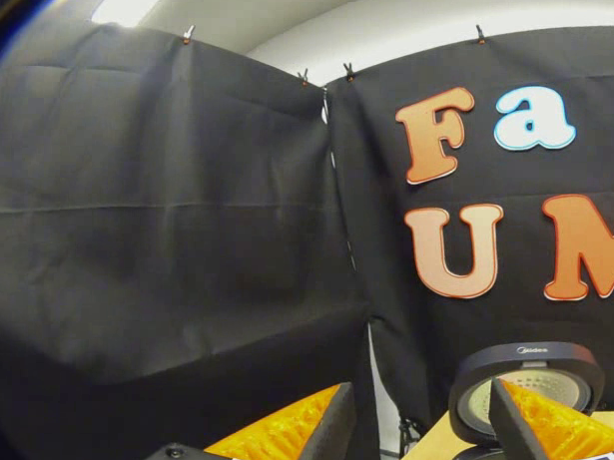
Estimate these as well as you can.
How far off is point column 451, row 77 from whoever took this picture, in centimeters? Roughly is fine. 87 cm.
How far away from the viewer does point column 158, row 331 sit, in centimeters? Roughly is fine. 60 cm.
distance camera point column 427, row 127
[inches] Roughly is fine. 37 in.
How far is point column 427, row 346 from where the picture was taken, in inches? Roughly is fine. 41 in.
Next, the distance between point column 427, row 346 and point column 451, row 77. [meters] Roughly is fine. 1.11 m.
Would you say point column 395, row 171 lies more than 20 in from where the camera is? Yes.
